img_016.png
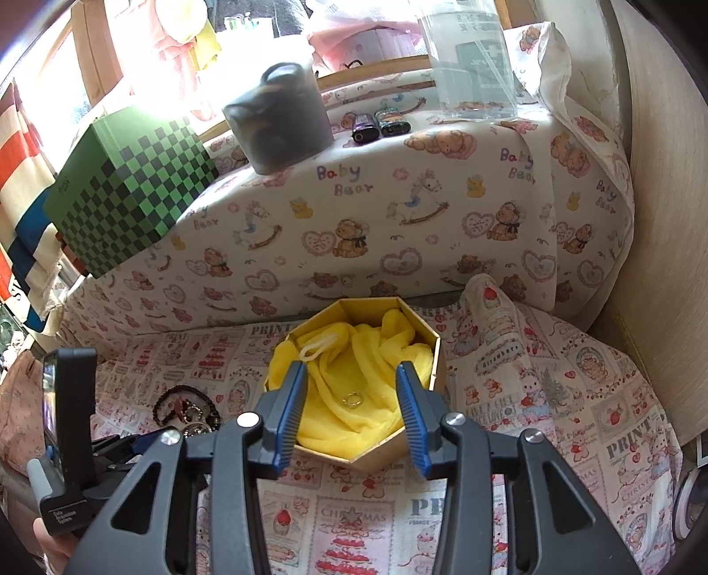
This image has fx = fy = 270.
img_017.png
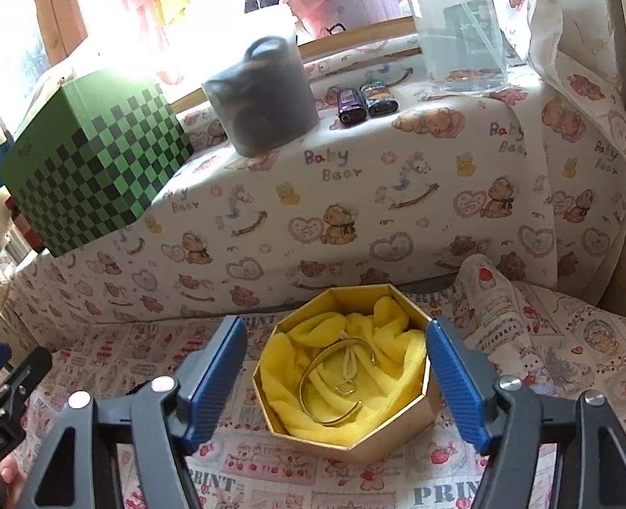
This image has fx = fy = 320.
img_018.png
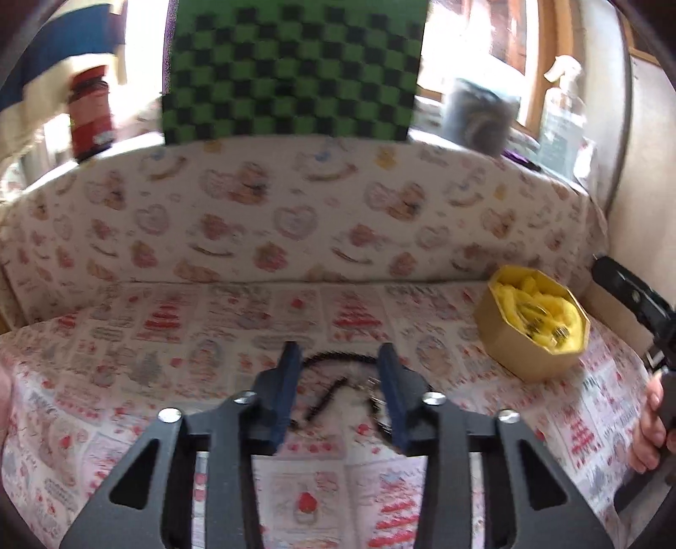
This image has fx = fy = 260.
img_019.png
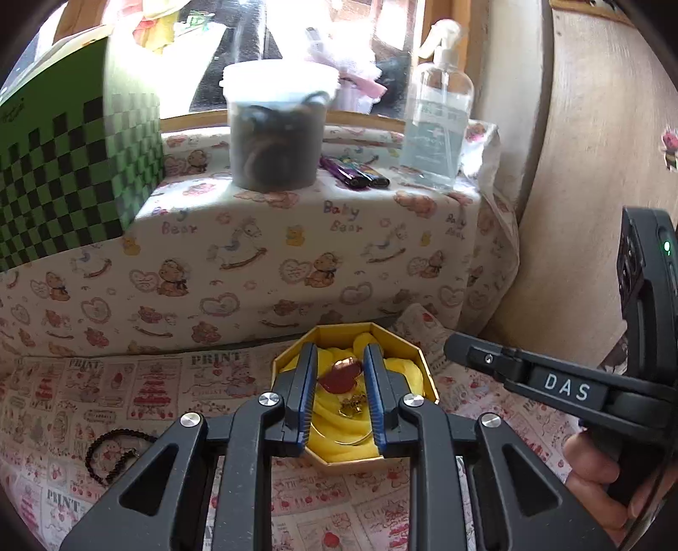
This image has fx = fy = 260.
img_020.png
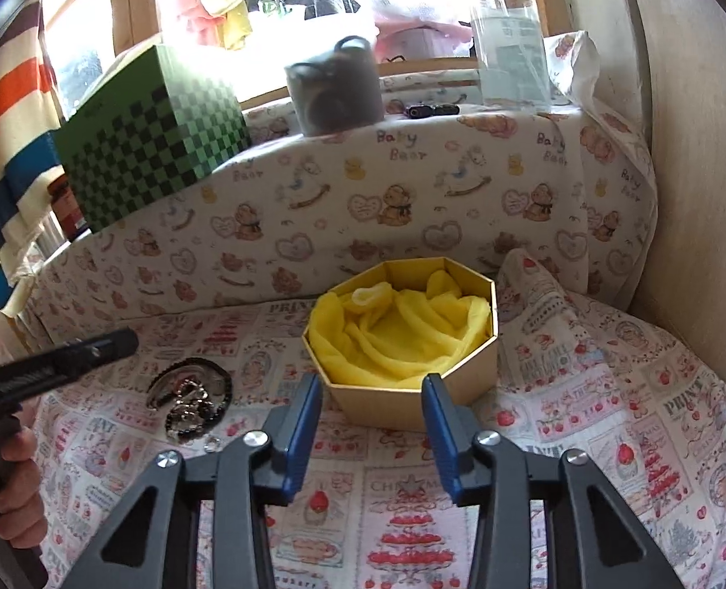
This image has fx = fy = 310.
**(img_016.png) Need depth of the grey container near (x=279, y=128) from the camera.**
About 16.9 cm.

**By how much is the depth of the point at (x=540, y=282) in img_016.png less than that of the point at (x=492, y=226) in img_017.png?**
3.1 cm.

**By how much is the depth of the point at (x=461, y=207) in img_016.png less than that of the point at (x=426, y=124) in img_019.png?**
4.0 cm.

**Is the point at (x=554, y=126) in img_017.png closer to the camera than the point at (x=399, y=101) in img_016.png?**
Yes.

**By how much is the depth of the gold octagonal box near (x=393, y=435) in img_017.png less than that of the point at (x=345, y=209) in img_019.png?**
5.1 cm.

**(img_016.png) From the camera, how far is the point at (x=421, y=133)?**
About 15.8 cm.

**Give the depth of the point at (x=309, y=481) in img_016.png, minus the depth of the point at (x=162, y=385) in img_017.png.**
8.2 cm.

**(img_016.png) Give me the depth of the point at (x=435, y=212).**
About 19.1 cm.

